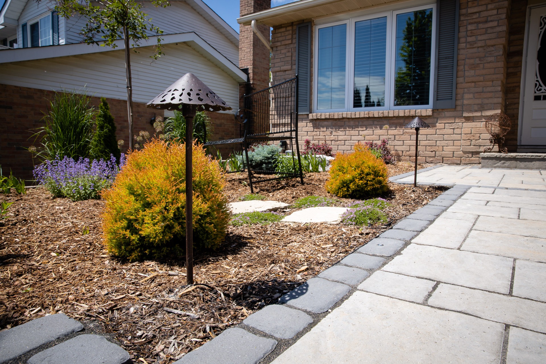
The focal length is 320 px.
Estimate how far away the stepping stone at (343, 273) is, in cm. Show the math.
Edges: (318, 276), (368, 273)
Physical span: about 27.5 cm
Span in pixels = sqrt((368 - 318)^2 + (276 - 273)^2) = 50 px
Distance = focal length * physical span / span in pixels = 320 * 27.5 / 50 = 176.0 cm
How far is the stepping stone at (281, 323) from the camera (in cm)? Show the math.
Edges: (242, 322), (312, 319)
Physical span: about 28.4 cm
Span in pixels = sqrt((312 - 242)^2 + (322 - 319)^2) = 70 px
Distance = focal length * physical span / span in pixels = 320 * 28.4 / 70 = 129.8 cm
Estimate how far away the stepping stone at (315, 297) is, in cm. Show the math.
Edges: (279, 300), (351, 288)
Physical span: about 34.5 cm
Span in pixels = sqrt((351 - 279)^2 + (300 - 288)^2) = 73 px
Distance = focal length * physical span / span in pixels = 320 * 34.5 / 73 = 151.2 cm
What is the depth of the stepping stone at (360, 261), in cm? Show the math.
Edges: (343, 258), (381, 265)
Physical span: about 23.2 cm
Span in pixels = sqrt((381 - 343)^2 + (265 - 258)^2) = 39 px
Distance = focal length * physical span / span in pixels = 320 * 23.2 / 39 = 190.4 cm
